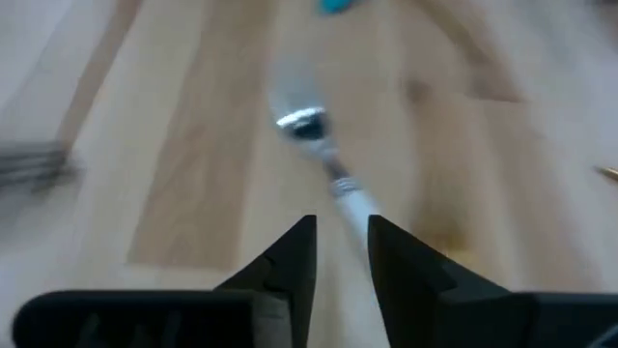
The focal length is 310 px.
Out of the spot at [305, 313] and the spot at [575, 205], which is closer in?
spot at [305, 313]
depth from camera for the spot at [342, 70]
I need it in m. A rough figure will do. Just the number.
0.21
Report the depth value at the spot at [388, 239]. I need it in m. A rough figure will do. Just the number.
0.08
Please estimate how far the spot at [531, 258] lies from the spot at [575, 205]. I need it in m. A rough figure will do. Just the number.
0.05
please estimate depth for the spot at [531, 258]
I need it in m. A rough figure will do. Just the number.
0.15
How far from the camera would you say the spot at [39, 231] is, in m? A rough figure will do. Just the number.
0.14
How far does the camera sit from the spot at [294, 57], in m? A rough figure will do. Just the number.
0.21
How far is the spot at [294, 57] from the spot at [39, 231], in m? A rough figure will do. Just the number.
0.17
